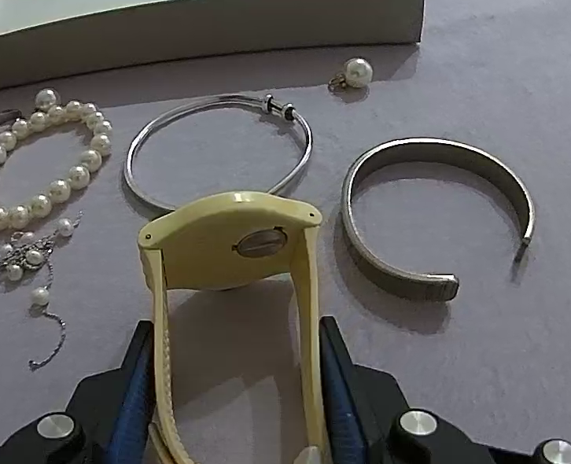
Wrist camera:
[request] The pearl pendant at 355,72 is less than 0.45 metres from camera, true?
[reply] Yep.
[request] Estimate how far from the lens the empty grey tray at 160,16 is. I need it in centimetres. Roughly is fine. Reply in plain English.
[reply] The empty grey tray at 160,16 lies at roughly 21 centimetres from the camera.
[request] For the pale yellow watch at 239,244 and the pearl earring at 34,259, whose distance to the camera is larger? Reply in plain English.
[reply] Of the pale yellow watch at 239,244 and the pearl earring at 34,259, the one farther from the camera is the pearl earring.
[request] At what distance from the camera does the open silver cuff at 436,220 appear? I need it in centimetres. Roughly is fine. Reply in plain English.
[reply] The open silver cuff at 436,220 has a depth from the camera of 16 centimetres.
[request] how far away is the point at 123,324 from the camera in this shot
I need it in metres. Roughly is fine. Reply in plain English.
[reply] The point at 123,324 is at a depth of 0.14 metres.
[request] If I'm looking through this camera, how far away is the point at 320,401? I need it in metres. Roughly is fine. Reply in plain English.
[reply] From the lens, the point at 320,401 is about 0.10 metres away.
